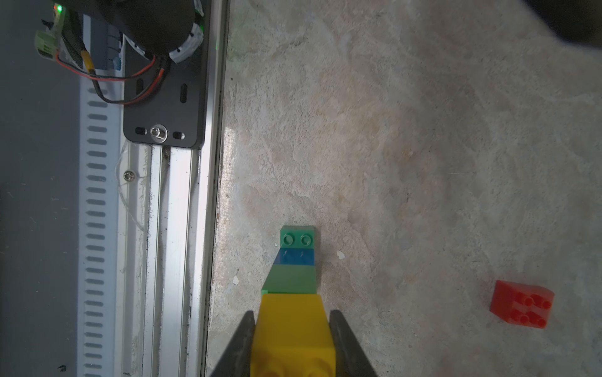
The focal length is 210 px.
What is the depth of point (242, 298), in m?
0.22
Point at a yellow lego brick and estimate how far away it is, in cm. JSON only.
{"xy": [292, 326], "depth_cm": 8.2}
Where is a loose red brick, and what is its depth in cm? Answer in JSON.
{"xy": [521, 304], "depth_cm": 19.3}
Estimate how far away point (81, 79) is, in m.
0.20
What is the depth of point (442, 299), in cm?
21.6
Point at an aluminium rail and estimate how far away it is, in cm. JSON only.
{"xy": [176, 228], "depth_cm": 21.4}
